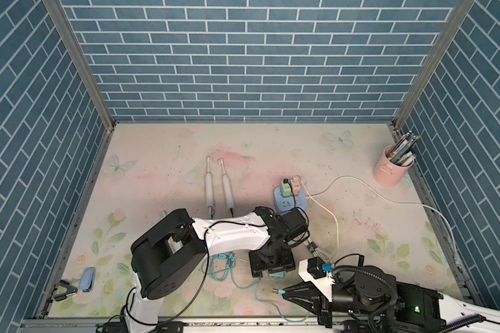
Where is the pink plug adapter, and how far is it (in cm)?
(296, 181), 96.1 cm
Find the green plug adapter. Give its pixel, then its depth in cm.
(286, 191), 94.9 cm
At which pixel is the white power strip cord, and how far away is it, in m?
(379, 191), 1.036 m
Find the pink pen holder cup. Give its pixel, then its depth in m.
(393, 162), 1.001 m
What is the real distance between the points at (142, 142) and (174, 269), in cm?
79.6
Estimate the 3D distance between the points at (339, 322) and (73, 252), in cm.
77.4
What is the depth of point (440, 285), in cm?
84.2
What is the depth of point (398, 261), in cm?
88.3
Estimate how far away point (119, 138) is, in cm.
119.2
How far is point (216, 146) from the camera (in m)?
1.161
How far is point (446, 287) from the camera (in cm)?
83.7
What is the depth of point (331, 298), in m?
0.611
